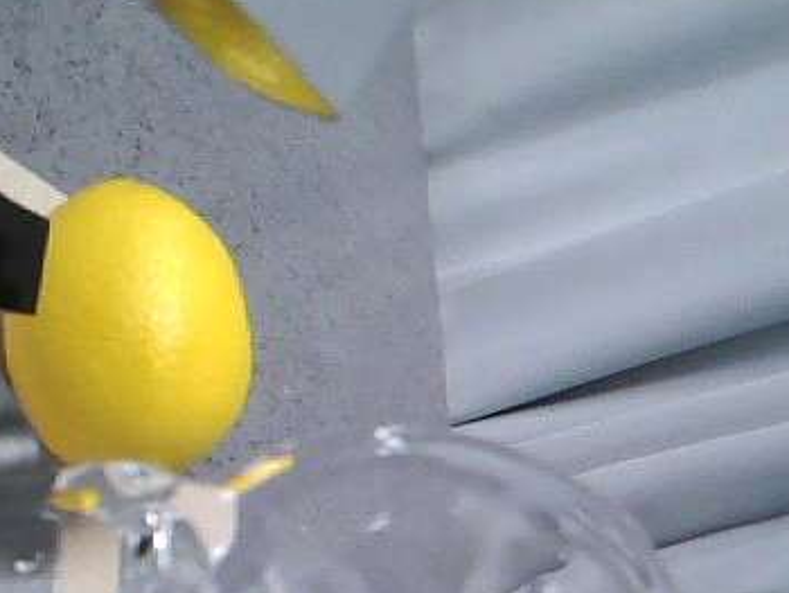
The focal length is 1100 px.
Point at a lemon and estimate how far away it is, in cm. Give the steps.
Pixel: (129, 366)
Edge pixels: (7, 323), (249, 323)
Size in the image = 249 - 7 = 242 px
True size ≈ 6.2 cm
Depth = focal length × true size / size in the image = 1100 × 6.2 / 242 = 28.2 cm
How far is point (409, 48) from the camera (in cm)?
78.1
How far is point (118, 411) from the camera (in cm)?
27.8
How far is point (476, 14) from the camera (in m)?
0.77
